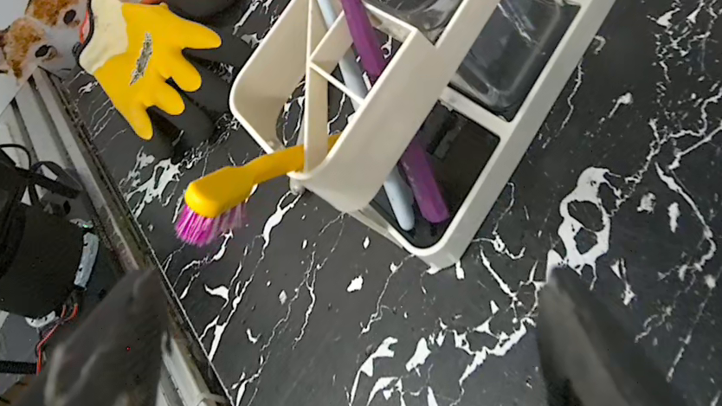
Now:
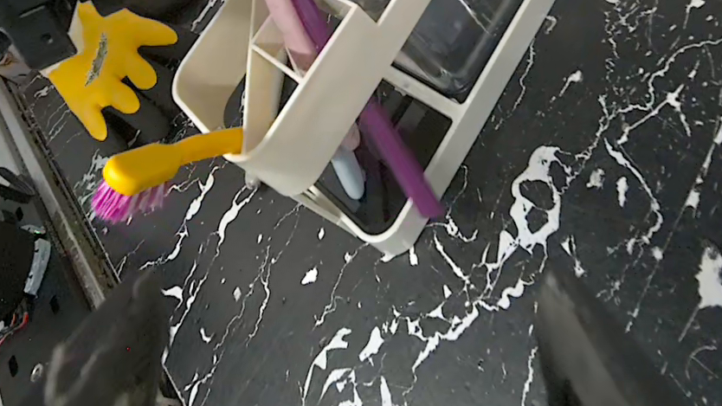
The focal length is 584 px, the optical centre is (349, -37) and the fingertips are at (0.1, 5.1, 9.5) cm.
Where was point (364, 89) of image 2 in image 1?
[420, 111]
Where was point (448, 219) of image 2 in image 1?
[494, 235]
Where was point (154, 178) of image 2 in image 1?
[232, 200]
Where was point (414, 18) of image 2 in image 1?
[469, 42]
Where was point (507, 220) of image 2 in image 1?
[555, 240]
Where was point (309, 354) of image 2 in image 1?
[355, 360]
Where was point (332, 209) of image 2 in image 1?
[379, 220]
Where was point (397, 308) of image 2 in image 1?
[444, 321]
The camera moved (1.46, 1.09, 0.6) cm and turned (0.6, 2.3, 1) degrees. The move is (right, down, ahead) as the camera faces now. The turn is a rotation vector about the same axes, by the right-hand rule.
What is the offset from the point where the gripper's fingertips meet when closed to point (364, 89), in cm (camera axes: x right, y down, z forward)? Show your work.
In image 1: (420, 111)
Lens distortion: small
Without the rotation = (420, 111) rotated by (-0.6, -2.3, -1) degrees = (399, 116)
Parallax in x = 399 - 364 = 35 px
Pixels from centre = 399 - 349 = 50 px
Depth = (focal length × move right - pixels from centre × move ahead) / parallax = (584 × 1.46 - 50 × 0.6) / 35 = (852.64 - 30) / 35 = 822.64 / 35 = 23.5 cm
Right of the camera ≈ 0.6 cm
Down from the camera ≈ 4.7 cm
From the fingertips = (right, down, depth) - fingertips = (0.6, 4.7, 23.5) - (0.1, 5.1, 9.5) = (0.5, -0.4, 14.0) cm
Would the fingertips close on that exact spot? no
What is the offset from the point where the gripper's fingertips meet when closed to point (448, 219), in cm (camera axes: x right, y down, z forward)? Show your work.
In image 1: (494, 235)
Lens distortion: small
Without the rotation = (494, 235) rotated by (-0.6, -2.3, -1) degrees = (475, 238)
Parallax in x = 475 - 448 = 27 px
Pixels from centre = 475 - 349 = 126 px
Depth = (focal length × move right - pixels from centre × move ahead) / parallax = (584 × 1.46 - 126 × 0.6) / 27 = (852.64 - 75.6) / 27 = 777.04 / 27 = 28.8 cm
Right of the camera ≈ 4.9 cm
Down from the camera ≈ 11.8 cm
From the fingertips = (right, down, depth) - fingertips = (4.9, 11.8, 28.8) - (0.1, 5.1, 9.5) = (4.8, 6.7, 19.3) cm
Would the fingertips close on that exact spot? no
